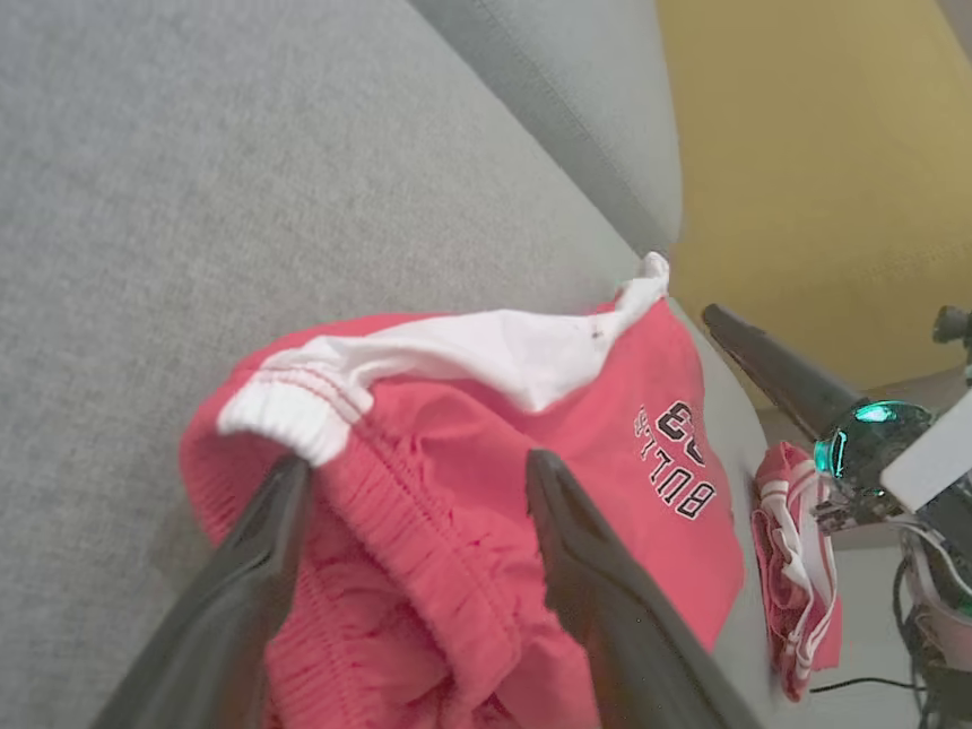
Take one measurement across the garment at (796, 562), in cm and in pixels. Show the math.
Physical size: about 18.3 cm
Edge pixels: (783, 442), (809, 681)
Apparent size = sqrt((809 - 783)^2 + (681 - 442)^2) = 240 px
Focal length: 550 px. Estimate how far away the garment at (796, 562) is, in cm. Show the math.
Depth = focal length * physical size / apparent size = 550 * 18.3 / 240 = 41.9 cm
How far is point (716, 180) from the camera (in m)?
0.744
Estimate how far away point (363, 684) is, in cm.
11.7
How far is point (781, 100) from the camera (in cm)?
72.0
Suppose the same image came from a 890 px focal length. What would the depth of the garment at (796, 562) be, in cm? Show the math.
Depth = focal length * physical size / apparent size = 890 * 18.3 / 240 = 67.9 cm
